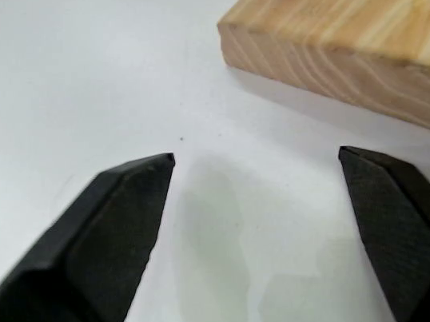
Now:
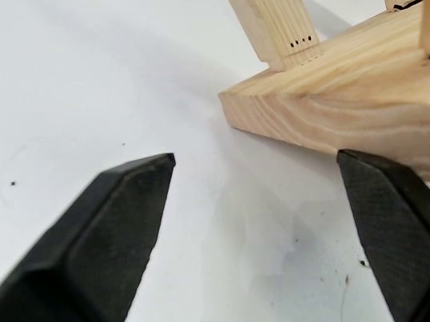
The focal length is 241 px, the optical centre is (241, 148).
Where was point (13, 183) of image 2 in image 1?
hidden
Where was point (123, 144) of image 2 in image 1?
[192, 123]
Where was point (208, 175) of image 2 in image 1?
[314, 128]
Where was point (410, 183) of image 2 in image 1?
on the gripper
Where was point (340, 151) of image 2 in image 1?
on the gripper
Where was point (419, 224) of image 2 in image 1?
on the gripper
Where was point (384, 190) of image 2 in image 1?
on the gripper
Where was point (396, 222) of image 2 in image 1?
on the gripper
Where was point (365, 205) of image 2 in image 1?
on the gripper
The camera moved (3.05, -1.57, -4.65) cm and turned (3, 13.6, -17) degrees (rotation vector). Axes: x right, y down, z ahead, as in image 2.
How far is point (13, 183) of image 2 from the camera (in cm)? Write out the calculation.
In image 1: hidden, so can't triangulate
Depth by eye ≈ 14.3 cm
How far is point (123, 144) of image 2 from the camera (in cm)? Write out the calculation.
In image 1: (192, 123)
Lens distortion: small
Without the rotation = (192, 123) rotated by (-3, -13.6, 17) degrees = (138, 111)
Parallax in y = 111 - 144 = -33 px
Pixels from centre = 111 - 148 = -37 px
Depth = (focal length · move down - pixels from centre · move ahead) / parallax = (241 · (-1.57) - (-37) · (-4.65)) / (-33) = (-378.37 - 172.05) / (-33) = -550.42 / (-33) = 16.7 cm
